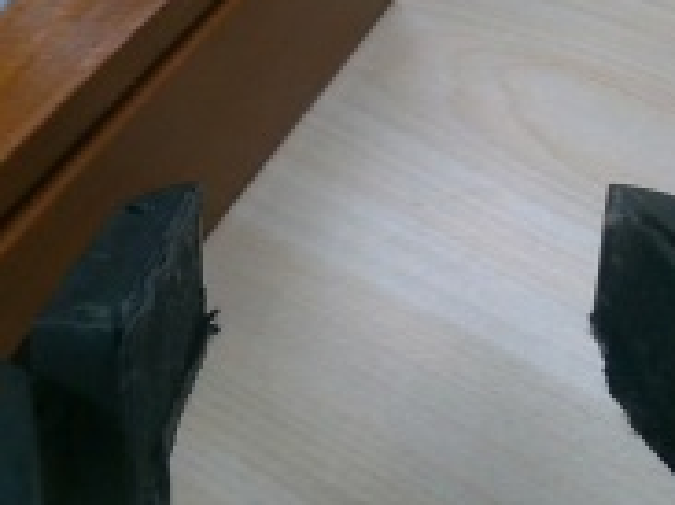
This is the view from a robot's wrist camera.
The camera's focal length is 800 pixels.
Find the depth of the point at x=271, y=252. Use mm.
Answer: 177 millimeters
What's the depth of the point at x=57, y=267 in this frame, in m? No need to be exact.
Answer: 0.12 meters
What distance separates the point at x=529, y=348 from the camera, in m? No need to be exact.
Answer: 0.16 meters
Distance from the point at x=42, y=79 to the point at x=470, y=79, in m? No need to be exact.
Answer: 0.11 meters
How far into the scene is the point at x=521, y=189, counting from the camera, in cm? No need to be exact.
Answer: 18 centimeters
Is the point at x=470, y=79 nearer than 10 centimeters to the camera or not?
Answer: No
